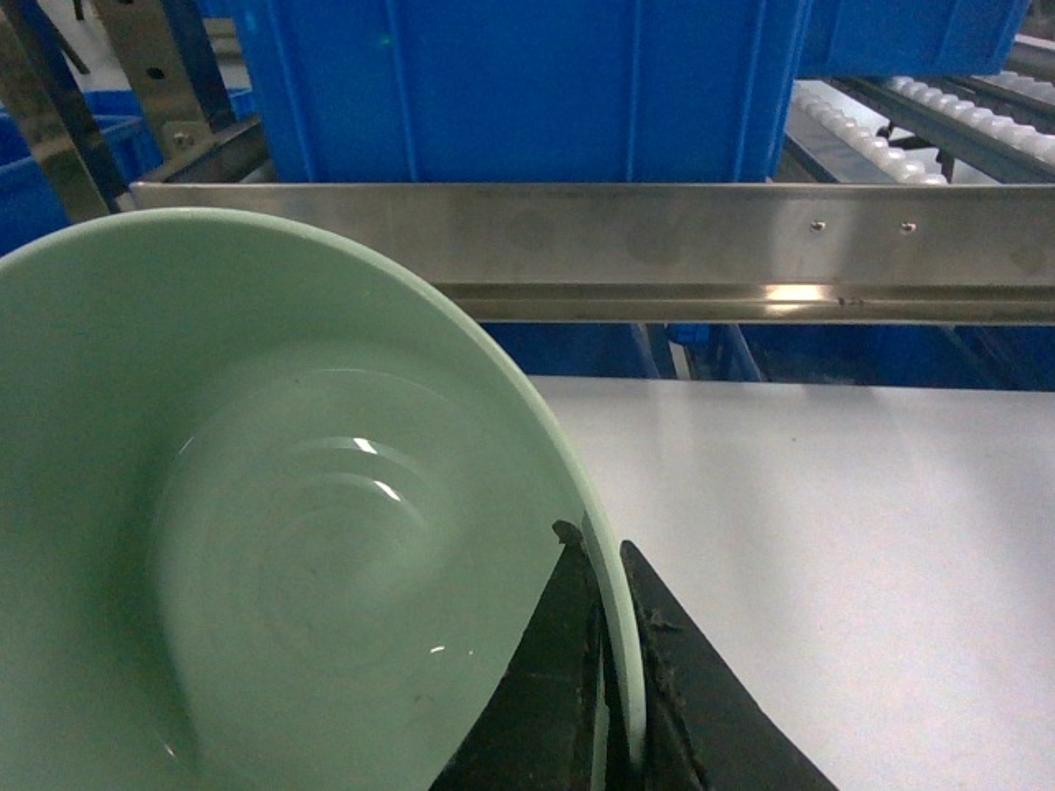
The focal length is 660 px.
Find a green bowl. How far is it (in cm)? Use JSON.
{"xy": [287, 485], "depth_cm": 12.2}
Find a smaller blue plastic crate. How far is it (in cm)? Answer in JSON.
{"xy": [965, 33], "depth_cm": 82.5}
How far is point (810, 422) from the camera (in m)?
0.522
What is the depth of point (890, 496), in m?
0.468
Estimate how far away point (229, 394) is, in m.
0.117
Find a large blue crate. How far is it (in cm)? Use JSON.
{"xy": [375, 89], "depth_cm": 39.1}
